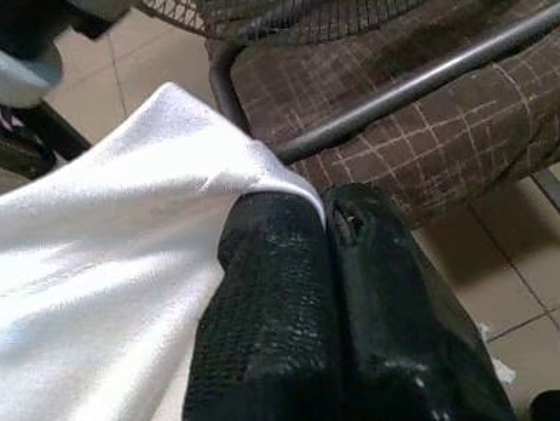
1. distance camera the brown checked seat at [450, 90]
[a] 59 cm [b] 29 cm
a
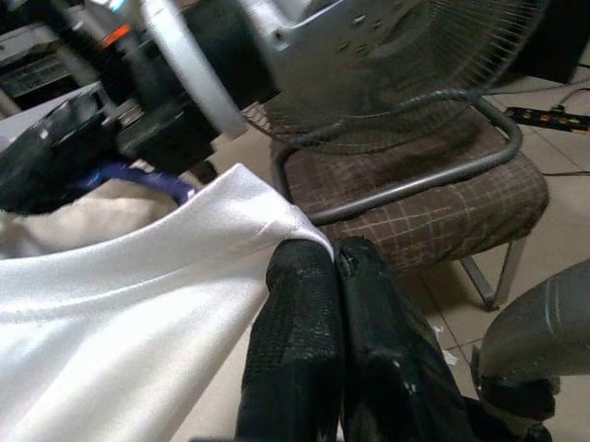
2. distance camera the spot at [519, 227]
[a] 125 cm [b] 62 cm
b
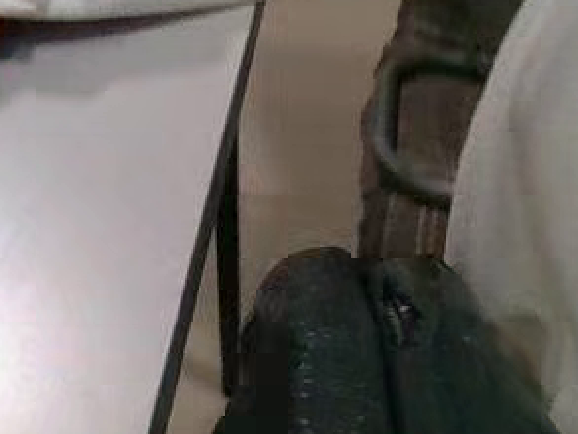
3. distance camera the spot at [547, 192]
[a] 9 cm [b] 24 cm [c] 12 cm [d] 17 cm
a
